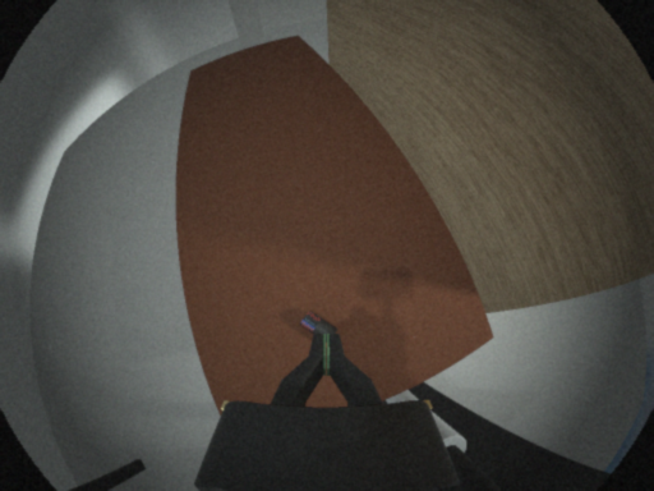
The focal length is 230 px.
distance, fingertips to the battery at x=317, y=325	23.8 centimeters.
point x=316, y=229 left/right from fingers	2.1 centimeters to the left.
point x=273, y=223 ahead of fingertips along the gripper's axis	34.7 centimeters.
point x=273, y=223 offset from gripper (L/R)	11.2 centimeters to the left.
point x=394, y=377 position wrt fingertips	12.8 centimeters to the right, 22.8 centimeters down, 16.9 centimeters forward.
